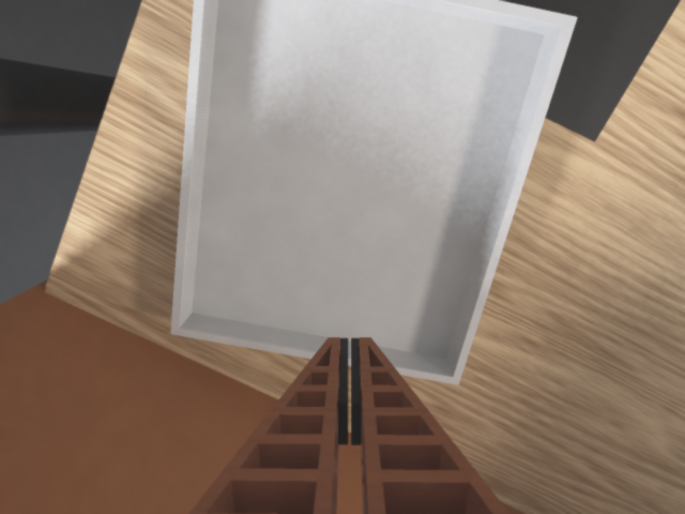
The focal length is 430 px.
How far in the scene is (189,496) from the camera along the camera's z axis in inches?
12.53

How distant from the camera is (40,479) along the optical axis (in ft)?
0.91

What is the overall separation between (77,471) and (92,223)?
0.717 ft

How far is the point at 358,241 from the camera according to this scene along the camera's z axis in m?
0.40

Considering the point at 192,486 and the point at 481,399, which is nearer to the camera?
the point at 192,486

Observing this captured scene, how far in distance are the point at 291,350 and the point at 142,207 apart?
0.19 m

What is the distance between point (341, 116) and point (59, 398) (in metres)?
0.32

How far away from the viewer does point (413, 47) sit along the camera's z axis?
349 millimetres

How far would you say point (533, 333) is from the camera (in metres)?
0.43

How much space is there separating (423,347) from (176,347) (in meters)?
0.26

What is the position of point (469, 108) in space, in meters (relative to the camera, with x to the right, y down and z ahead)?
(0.108, -0.126, 0.362)

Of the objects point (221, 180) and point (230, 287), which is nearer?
point (221, 180)

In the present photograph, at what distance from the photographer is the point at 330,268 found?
410 mm

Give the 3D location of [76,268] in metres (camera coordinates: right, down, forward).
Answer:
(-0.262, 0.011, 0.419)

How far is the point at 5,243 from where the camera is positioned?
1.30 m

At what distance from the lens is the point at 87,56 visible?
3.712 ft

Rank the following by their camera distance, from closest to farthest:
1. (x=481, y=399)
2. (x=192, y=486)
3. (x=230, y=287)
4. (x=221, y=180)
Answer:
(x=192, y=486), (x=221, y=180), (x=230, y=287), (x=481, y=399)
